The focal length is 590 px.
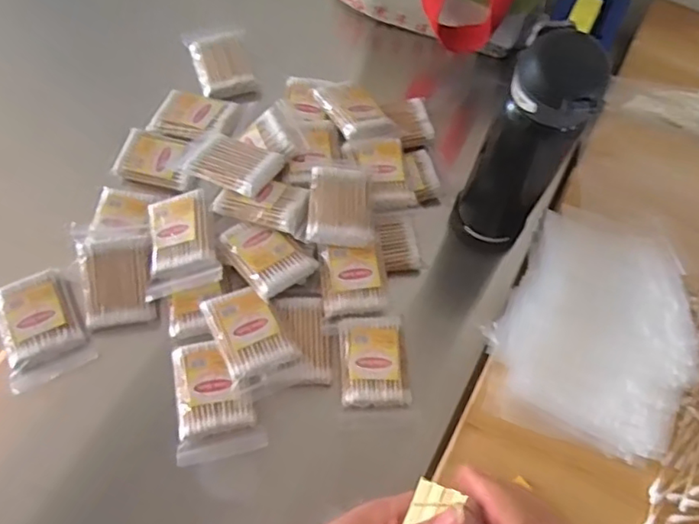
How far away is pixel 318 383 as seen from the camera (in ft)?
1.566

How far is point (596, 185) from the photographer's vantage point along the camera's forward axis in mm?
526

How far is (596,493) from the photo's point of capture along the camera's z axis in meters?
0.410

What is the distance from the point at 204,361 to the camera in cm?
47.5

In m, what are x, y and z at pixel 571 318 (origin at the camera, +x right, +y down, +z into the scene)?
(0.168, 0.043, 0.445)

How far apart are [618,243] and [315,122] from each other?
0.292 meters

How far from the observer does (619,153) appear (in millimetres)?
530

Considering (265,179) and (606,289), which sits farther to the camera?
(265,179)

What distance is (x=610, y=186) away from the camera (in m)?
0.524

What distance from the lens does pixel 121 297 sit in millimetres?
498

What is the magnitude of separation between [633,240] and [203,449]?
0.386 metres

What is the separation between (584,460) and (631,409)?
0.160 ft

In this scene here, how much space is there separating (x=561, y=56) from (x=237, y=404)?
0.341 meters

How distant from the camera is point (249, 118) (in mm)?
589

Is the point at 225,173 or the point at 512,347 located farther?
the point at 225,173

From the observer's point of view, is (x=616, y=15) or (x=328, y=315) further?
(x=616, y=15)

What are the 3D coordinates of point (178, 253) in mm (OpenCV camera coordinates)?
(-145, -7, 502)

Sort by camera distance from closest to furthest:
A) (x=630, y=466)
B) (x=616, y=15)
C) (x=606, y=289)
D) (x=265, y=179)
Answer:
1. (x=630, y=466)
2. (x=606, y=289)
3. (x=265, y=179)
4. (x=616, y=15)

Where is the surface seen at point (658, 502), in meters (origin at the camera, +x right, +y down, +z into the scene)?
(0.212, 0.165, 0.401)

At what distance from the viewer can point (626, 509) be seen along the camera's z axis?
0.402 m

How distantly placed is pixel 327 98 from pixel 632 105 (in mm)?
288

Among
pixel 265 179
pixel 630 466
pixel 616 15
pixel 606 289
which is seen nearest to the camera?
pixel 630 466

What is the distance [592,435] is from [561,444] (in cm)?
2.3
